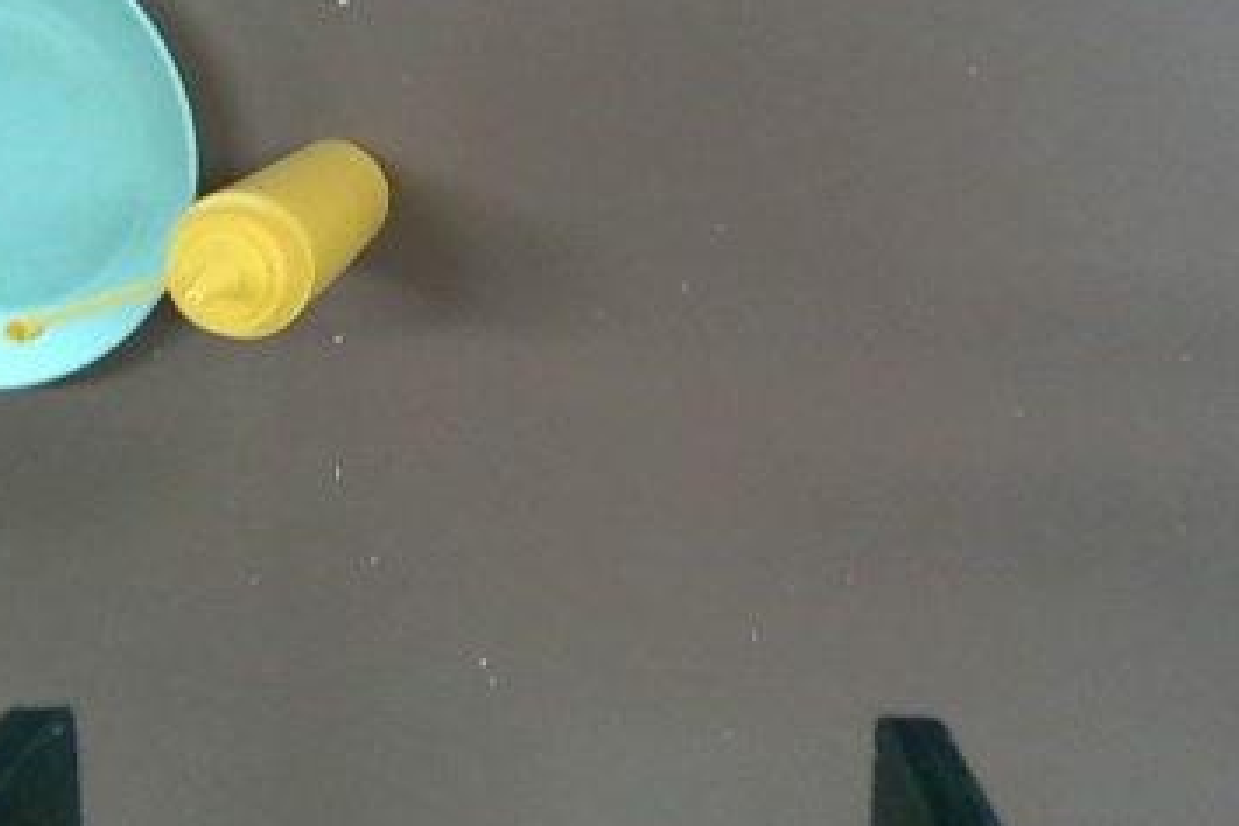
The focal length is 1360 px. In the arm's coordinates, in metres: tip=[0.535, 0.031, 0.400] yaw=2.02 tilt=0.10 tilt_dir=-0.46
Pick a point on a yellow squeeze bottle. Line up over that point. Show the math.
Yellow squeeze bottle: at (271, 239)
Where the gripper would land: (617, 229)
Gap right in the picture ~ -0.104 m
Gap up in the picture ~ 0.018 m
Picture right, in the arm's axes = (cos(yaw), sin(yaw)) = (cos(2.02), sin(2.02)) = (-0.434, 0.901)
Picture up, in the arm's axes = (-sin(yaw), cos(yaw)) = (-0.901, -0.434)
Move = gap right * picture right + gap up * picture up = -0.104 * (-0.434, 0.901) + 0.018 * (-0.901, -0.434) = (0.029, -0.102) m
New position = tip + move = (0.535, 0.031) + (0.029, -0.102) = (0.564, -0.071) m
Distance to move = sqrt(0.029**2 + (-0.102)**2) = 0.106 m
Lined up before the move (within 0.02 m)? 0.106 >= 0.02, so no
